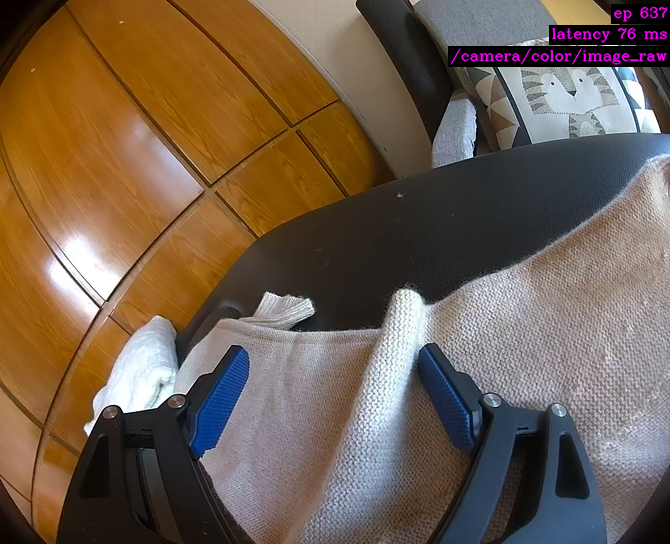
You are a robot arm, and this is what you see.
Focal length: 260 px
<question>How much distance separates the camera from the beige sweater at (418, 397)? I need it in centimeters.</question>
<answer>9.8</answer>
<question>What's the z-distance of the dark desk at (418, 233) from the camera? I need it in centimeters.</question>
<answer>19.1</answer>
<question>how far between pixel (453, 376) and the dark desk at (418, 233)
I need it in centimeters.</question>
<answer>13.5</answer>
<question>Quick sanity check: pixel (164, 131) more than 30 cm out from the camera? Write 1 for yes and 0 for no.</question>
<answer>1</answer>
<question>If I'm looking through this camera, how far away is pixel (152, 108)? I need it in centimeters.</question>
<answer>43.9</answer>
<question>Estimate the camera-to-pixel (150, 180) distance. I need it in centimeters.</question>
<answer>46.2</answer>
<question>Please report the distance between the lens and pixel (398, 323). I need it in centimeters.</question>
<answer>11.8</answer>
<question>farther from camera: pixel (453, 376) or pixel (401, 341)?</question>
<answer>pixel (401, 341)</answer>
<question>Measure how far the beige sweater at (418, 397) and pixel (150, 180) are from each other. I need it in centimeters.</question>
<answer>65.2</answer>
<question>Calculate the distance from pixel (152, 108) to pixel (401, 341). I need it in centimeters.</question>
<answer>76.6</answer>
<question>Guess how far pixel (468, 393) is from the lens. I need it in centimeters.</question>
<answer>6.9</answer>
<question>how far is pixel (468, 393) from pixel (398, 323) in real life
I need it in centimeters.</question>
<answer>5.3</answer>
